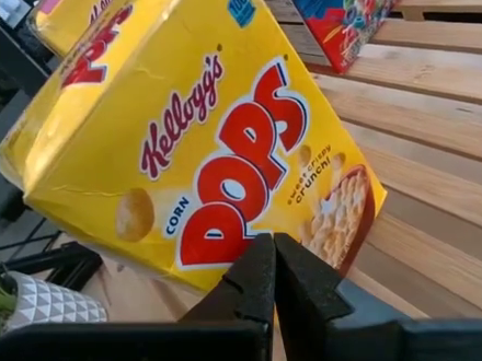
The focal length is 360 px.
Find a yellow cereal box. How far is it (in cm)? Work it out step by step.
Pixel: (178, 151)
Edge pixels: (134, 260), (290, 46)
Size in pixels = √((290 - 134)² + (260 - 46)²) = 265 px
True size ≈ 7.4 cm
Distance = focal length · true size / size in pixels = 360 · 7.4 / 265 = 10.1 cm
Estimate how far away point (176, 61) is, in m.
0.08
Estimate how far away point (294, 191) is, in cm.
11.7
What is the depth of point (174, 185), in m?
0.10
